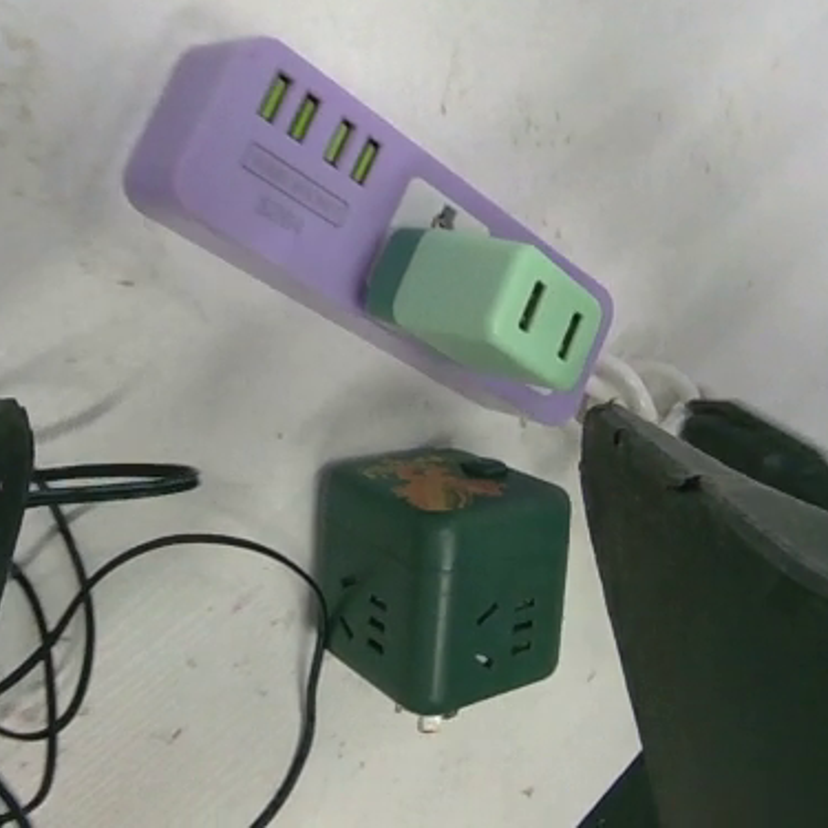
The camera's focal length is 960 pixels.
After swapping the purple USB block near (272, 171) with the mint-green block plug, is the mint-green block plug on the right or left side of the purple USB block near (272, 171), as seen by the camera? left
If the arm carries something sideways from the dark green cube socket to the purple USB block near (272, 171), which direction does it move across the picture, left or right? left
